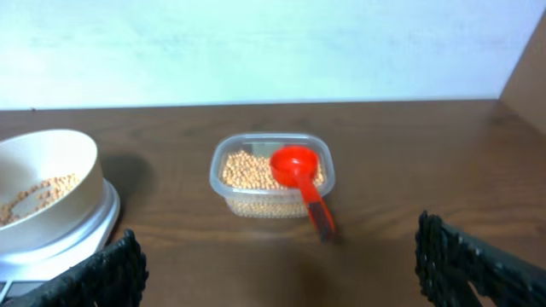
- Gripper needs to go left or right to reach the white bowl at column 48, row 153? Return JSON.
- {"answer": "left"}
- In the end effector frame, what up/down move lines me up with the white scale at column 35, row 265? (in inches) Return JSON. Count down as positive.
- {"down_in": 6.9}
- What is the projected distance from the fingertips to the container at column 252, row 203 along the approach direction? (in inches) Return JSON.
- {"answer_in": 8.6}
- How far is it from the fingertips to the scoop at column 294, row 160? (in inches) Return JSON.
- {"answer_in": 11.5}
